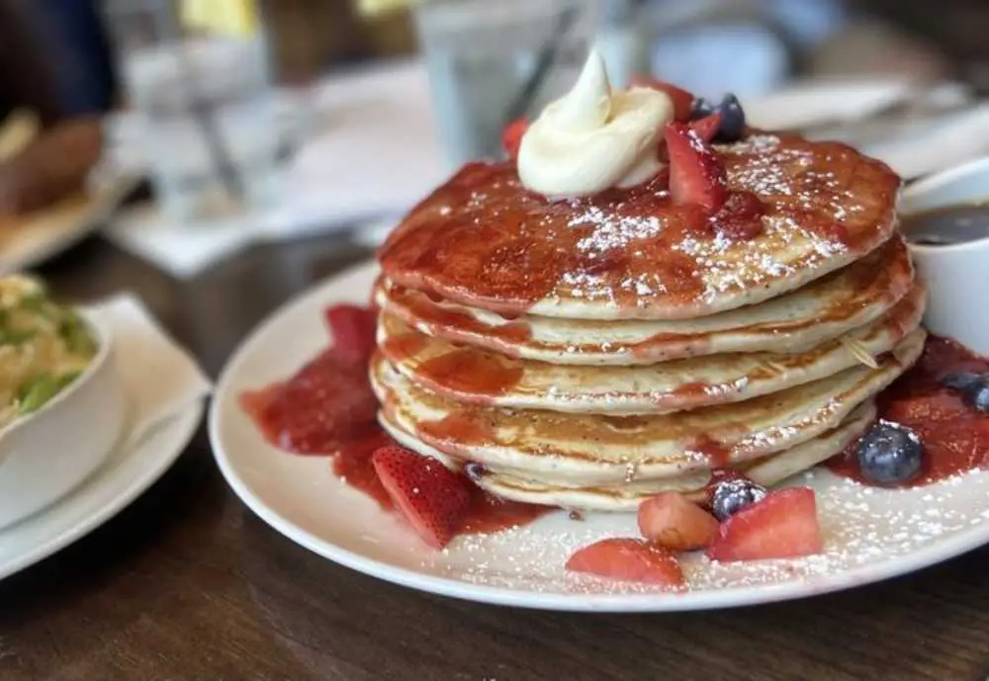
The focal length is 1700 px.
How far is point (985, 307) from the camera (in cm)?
46.6
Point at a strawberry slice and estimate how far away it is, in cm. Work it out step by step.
Pixel: (771, 529)
Edge pixels: (707, 550), (816, 514)
Size in pixels = √((816 - 707)² + (550 - 514)²) = 115 px
True size ≈ 2.7 cm
Distance = focal length · true size / size in pixels = 1700 · 2.7 / 115 = 39.9 cm
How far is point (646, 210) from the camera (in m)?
0.450
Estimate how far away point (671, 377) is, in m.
0.433
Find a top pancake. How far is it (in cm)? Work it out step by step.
Pixel: (644, 237)
Edge pixels: (383, 265), (893, 210)
Size in pixels = √((893 - 383)² + (265 - 210)²) = 513 px
True size ≈ 13.3 cm
Distance = focal length · true size / size in pixels = 1700 · 13.3 / 513 = 44.1 cm
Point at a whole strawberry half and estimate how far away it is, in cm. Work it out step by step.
Pixel: (628, 562)
Edge pixels: (571, 555), (682, 571)
Size in pixels = √((682 - 571)² + (571 - 555)²) = 112 px
True size ≈ 2.7 cm
Distance = focal length · true size / size in pixels = 1700 · 2.7 / 112 = 41.0 cm
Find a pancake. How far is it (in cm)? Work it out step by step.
Pixel: (632, 436)
Edge pixels: (391, 428), (917, 357)
Size in pixels = √((917 - 391)² + (428 - 357)²) = 531 px
True size ≈ 13.7 cm
Distance = focal length · true size / size in pixels = 1700 · 13.7 / 531 = 43.9 cm
